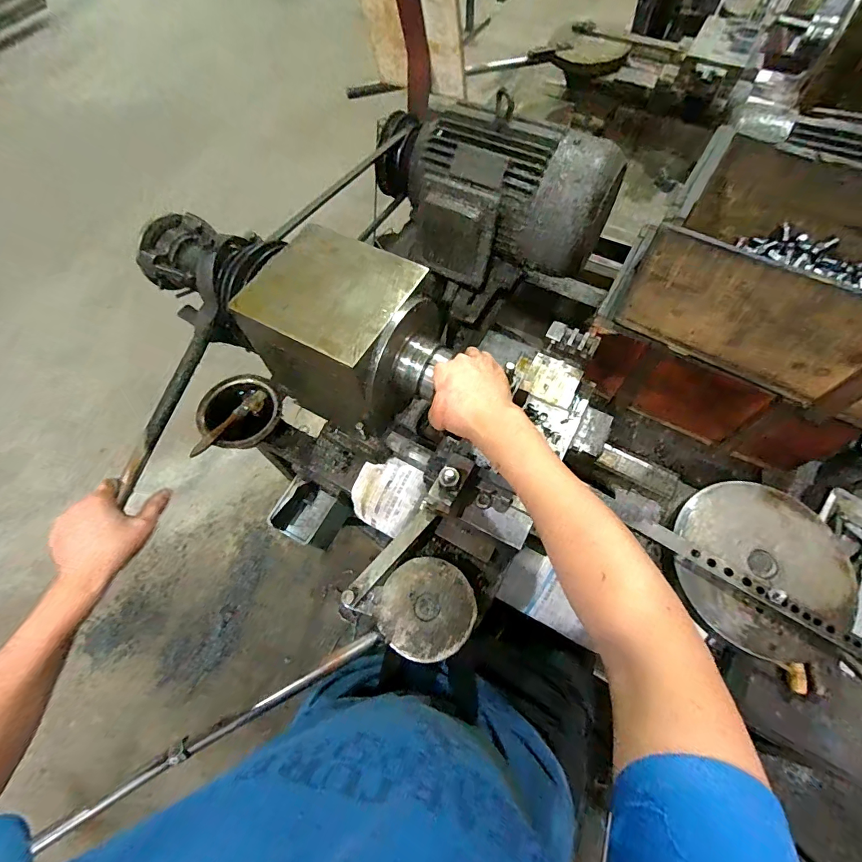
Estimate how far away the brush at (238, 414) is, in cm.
67.7
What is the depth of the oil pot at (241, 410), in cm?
71.3
